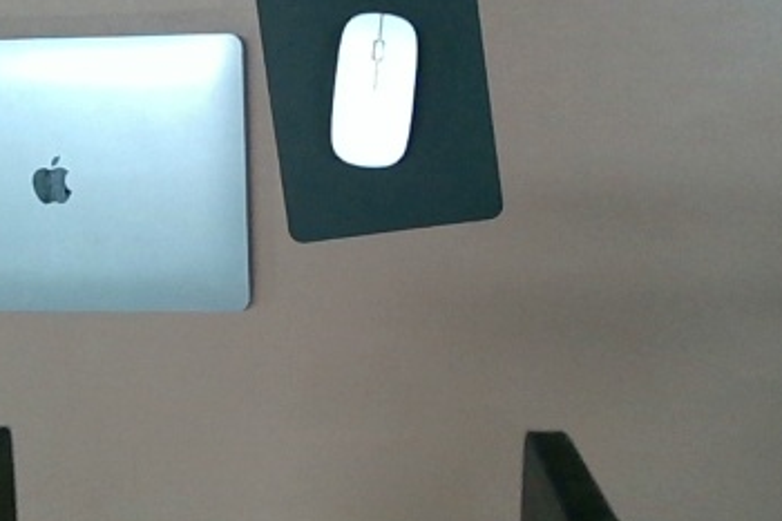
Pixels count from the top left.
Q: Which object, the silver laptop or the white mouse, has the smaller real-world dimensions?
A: The white mouse
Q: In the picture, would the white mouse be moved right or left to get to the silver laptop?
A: Left
